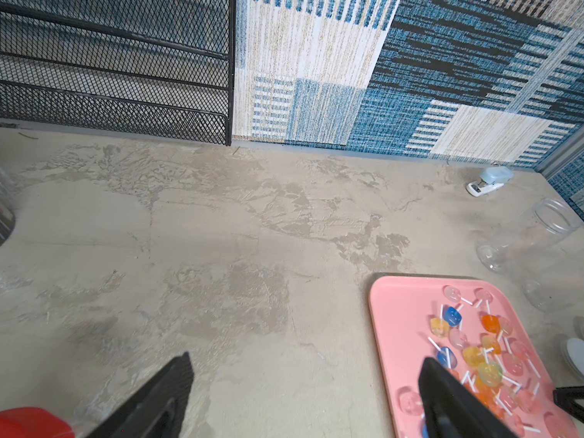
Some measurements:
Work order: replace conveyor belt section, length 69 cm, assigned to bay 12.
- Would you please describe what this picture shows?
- A gripper's dark fingers reach over a worn-looking beige surface with a pink tray of colorful lollipops, clear glass containers, a partly visible red object, and a blue-and-white woven textile and black mesh behind.
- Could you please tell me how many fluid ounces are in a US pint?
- There are 16 US fluid ounces in one US pint.
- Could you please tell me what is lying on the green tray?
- The tray is actually pink, and it holds colorful wrapped lollipops.
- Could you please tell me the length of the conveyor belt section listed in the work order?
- 69 cm
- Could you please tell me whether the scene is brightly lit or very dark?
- Fairly bright, even lighting
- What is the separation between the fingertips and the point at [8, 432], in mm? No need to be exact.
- 166 mm
